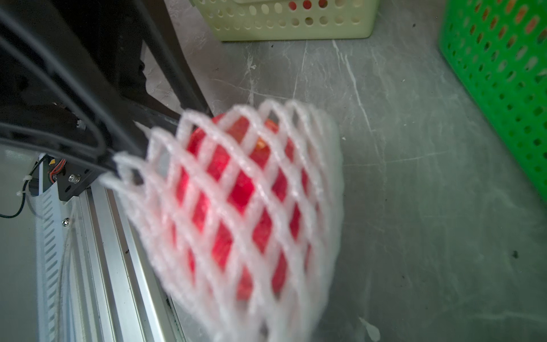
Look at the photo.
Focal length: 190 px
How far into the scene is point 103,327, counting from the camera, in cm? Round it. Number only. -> 18
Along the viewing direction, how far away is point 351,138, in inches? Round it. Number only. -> 6
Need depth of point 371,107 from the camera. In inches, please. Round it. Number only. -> 7
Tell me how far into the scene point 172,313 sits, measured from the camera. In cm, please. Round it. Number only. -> 17
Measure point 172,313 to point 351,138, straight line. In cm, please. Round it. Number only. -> 21
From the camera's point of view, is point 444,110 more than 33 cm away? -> no
